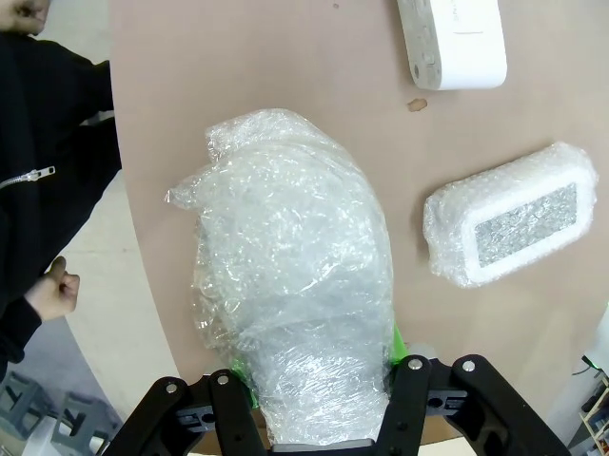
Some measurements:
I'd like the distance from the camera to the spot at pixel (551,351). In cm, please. Estimated at 37.8 cm.
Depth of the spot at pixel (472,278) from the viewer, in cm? The depth is 25.2 cm.
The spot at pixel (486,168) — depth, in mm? The depth is 267 mm.
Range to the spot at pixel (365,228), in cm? The spot at pixel (365,228) sits about 10.0 cm away.
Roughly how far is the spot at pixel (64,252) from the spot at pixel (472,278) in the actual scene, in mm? The distance is about 1592 mm.
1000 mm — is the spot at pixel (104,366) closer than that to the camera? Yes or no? No
